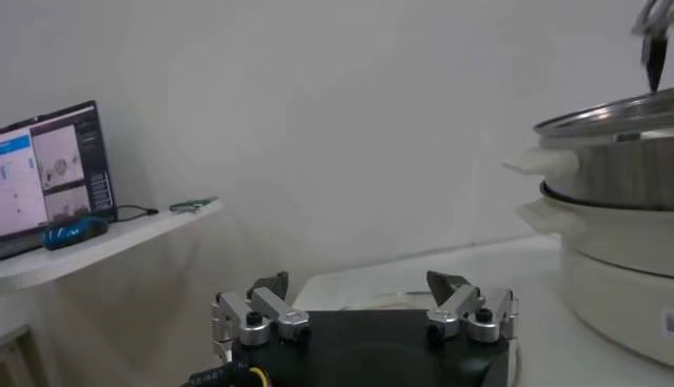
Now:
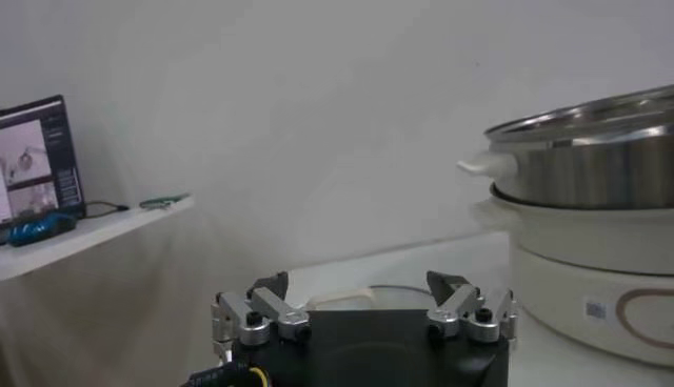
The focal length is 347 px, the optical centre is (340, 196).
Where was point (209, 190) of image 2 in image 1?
[236, 193]
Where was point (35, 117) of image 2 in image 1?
[69, 122]
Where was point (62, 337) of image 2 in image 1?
[95, 338]
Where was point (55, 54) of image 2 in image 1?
[88, 61]
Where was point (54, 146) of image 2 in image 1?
[87, 151]
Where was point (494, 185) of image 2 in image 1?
[544, 185]
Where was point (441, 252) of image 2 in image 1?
[478, 257]
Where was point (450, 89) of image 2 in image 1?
[485, 85]
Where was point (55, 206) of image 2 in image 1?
[88, 210]
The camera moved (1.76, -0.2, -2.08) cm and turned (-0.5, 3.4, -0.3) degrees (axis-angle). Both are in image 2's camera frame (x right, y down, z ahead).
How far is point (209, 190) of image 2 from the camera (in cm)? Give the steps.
Same point in image 1: (236, 193)
Lens distortion: small
With the camera's turn undone = (236, 193) rotated by (0.5, -3.4, 0.3) degrees = (213, 189)
Parallax in x = 213 − 209 = 4 px, too small to triangulate
Depth by eye ≈ 76.1 cm
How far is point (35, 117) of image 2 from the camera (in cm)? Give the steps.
Same point in image 1: (69, 122)
Lens distortion: small
With the camera's turn undone = (69, 122) rotated by (0.5, -3.4, 0.3) degrees = (34, 113)
Parallax in y = 113 − 117 = -4 px, too small to triangulate
Depth by eye ≈ 69.8 cm
